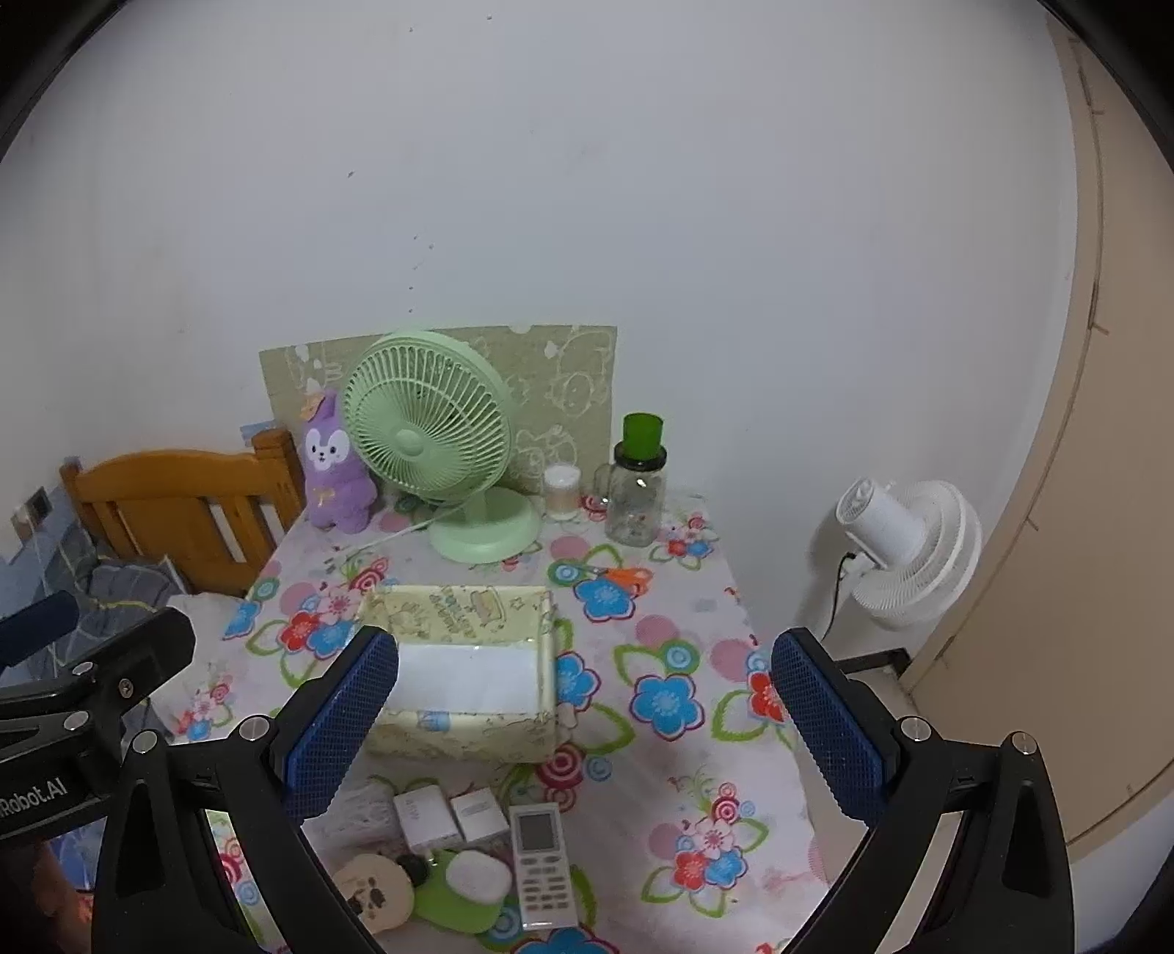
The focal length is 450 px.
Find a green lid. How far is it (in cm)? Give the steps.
Location: (642, 428)
Endpoints: (641, 460), (643, 413)
Size in the image = √((643 - 641)² + (460 - 413)²) = 47 px
Real size ≈ 6.2 cm
Depth = focal length × real size / size in the image = 450 × 6.2 / 47 = 59.4 cm
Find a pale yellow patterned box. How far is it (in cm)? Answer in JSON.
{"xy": [417, 614], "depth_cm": 45.3}
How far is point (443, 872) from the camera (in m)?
0.271
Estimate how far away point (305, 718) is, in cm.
6.7
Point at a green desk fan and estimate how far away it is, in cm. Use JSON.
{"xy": [425, 405], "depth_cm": 43.2}
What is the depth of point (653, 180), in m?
0.493
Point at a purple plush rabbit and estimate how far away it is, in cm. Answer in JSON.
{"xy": [340, 488], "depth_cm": 62.4}
